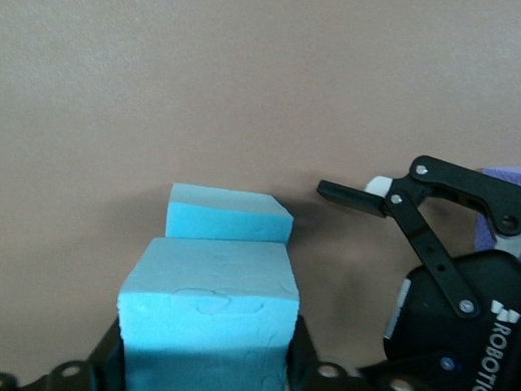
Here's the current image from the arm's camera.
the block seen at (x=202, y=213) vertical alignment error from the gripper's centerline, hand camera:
0.048 m up
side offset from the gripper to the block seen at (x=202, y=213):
0.005 m to the left
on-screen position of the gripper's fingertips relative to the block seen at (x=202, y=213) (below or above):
below
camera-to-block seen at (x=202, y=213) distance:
0.182 m
